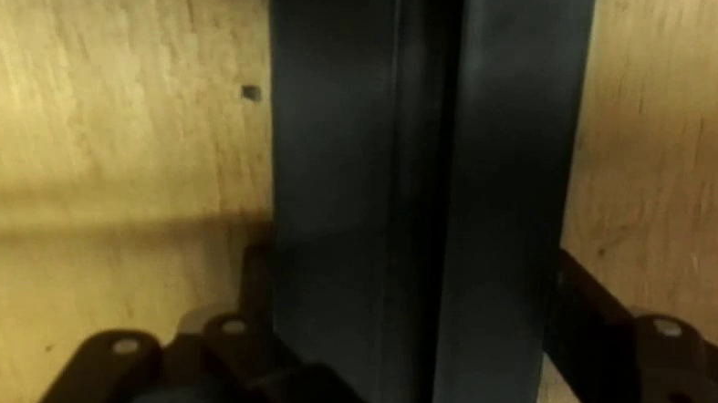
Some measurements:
Depth estimate for the matte-black grooved rectangular bar at [427, 131], please. Answer in meters. Round it. If it isn't there, say 'not visible'.

0.15 m

Work out how far the point at [592, 211] is from the camera's viewpoint. Answer in meters. Round it.

0.17 m

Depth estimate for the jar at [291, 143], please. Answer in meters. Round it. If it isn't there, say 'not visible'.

not visible

